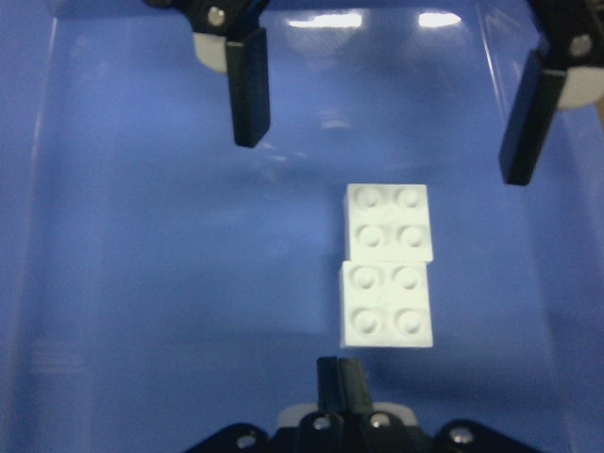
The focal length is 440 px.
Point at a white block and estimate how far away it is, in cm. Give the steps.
Location: (384, 294)
Edges: (342, 304), (428, 304)
Size in pixels = 428 − 342 = 86 px
True size ≈ 3.2 cm
Distance from the camera = focal length × true size ÷ size in pixels = 440 × 3.2 ÷ 86 = 16.4 cm
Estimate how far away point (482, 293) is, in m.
0.185
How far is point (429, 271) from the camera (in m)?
0.188
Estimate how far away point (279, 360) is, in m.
0.176
